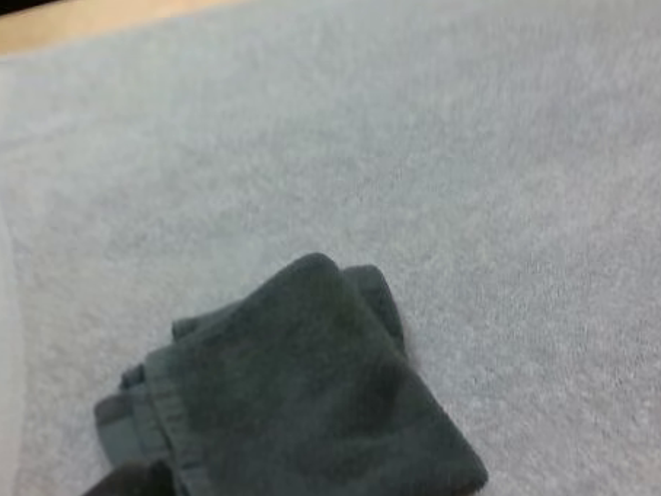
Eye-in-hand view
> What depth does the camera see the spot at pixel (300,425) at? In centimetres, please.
42.7 centimeters
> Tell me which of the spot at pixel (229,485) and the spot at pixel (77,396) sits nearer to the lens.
the spot at pixel (229,485)
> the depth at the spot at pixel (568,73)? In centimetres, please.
59.2 centimeters
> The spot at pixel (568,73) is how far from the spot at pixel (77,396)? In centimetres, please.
37.0 centimeters
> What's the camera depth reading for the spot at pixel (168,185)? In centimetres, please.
59.4 centimeters
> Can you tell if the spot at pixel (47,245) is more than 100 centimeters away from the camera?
no
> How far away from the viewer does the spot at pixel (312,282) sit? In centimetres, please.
46.5 centimeters
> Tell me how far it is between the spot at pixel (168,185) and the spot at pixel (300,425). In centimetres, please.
22.9 centimeters
